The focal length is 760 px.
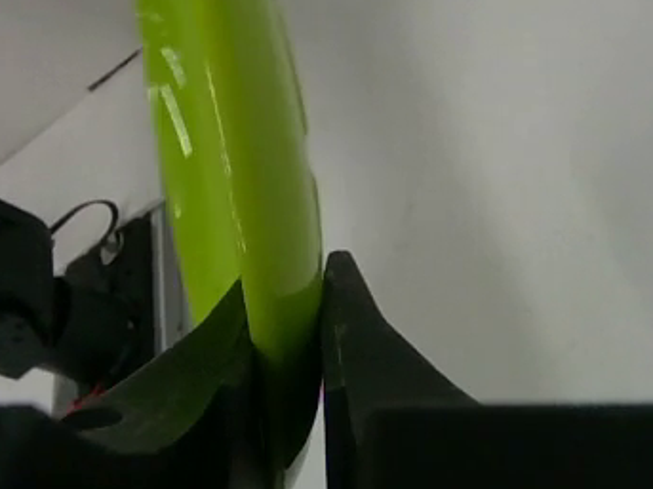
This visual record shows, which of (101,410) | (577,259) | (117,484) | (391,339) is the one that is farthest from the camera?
(577,259)

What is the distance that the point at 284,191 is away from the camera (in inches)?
4.26

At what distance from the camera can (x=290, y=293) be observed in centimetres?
10.9

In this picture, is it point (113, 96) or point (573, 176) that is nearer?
point (573, 176)

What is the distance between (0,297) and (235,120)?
0.38 metres

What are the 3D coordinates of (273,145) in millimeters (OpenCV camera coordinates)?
(-8, -14, 107)

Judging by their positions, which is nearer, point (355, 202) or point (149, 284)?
point (355, 202)

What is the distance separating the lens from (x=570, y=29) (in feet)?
1.33

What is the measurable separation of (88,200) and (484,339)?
16.05 inches

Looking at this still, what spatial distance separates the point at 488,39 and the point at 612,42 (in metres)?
0.08

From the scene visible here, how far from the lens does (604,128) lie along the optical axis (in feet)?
1.21

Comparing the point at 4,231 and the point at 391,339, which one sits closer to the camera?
the point at 391,339

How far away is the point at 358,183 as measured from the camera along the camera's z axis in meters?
0.46

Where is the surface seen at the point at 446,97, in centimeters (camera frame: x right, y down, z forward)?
(7.2, -8.8, 44.4)

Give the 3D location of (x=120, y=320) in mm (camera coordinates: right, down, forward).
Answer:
(-139, 51, 516)

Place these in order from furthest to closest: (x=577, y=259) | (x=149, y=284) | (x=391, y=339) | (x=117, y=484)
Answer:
(x=149, y=284) > (x=577, y=259) > (x=391, y=339) > (x=117, y=484)

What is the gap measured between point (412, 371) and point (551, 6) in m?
0.38

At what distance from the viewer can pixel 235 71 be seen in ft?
0.34

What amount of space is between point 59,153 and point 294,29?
0.954 ft

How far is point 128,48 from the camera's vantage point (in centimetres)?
68.9

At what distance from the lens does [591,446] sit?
0.110ft

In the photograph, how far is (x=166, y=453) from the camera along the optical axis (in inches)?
2.19

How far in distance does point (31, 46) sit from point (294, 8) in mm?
260
